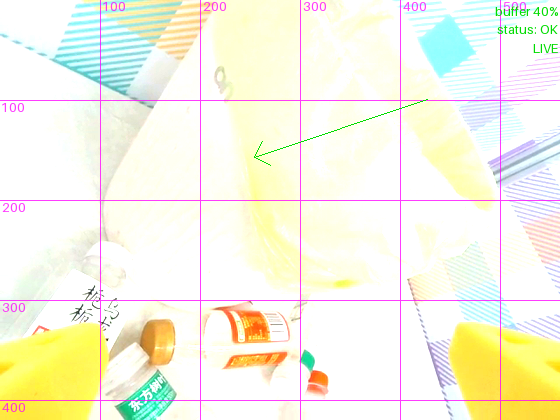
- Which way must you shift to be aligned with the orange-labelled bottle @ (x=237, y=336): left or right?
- left
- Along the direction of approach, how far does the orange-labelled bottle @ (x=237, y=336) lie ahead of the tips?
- 0.181 meters
